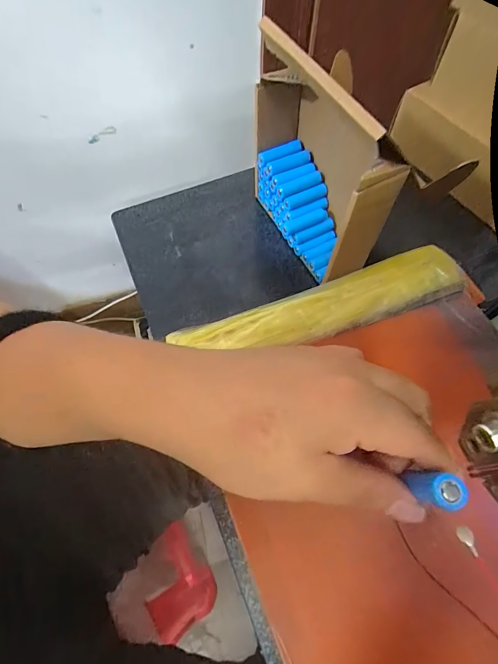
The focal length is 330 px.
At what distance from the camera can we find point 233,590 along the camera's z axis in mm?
819

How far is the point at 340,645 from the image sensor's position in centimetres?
15.7

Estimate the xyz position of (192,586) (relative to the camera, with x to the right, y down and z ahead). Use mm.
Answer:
(-121, 544, 715)

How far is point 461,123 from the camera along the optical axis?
434 mm

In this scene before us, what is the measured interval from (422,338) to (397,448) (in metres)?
0.115

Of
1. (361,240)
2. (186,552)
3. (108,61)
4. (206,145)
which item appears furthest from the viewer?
(186,552)

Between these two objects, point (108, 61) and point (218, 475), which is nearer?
point (218, 475)

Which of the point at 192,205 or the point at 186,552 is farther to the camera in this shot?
the point at 186,552

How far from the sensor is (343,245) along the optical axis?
305 millimetres

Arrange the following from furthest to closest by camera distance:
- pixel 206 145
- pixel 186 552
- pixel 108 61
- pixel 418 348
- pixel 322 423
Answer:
1. pixel 186 552
2. pixel 206 145
3. pixel 108 61
4. pixel 418 348
5. pixel 322 423

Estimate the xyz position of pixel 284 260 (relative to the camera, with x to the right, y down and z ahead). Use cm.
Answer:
(4.2, -8.4, 39.3)

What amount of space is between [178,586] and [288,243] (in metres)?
0.680

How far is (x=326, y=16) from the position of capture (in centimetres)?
51.5

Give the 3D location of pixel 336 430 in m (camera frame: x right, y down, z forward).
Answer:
(0.034, 0.039, 0.131)

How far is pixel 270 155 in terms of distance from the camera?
0.363m

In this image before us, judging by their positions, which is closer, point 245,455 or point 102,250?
point 245,455

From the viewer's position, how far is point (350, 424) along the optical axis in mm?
131

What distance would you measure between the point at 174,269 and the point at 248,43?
50.5cm

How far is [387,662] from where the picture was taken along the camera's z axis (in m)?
0.151

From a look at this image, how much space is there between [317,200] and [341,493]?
0.315 metres

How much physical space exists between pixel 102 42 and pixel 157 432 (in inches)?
17.73

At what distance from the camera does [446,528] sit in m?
0.172

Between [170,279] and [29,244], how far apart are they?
0.509m
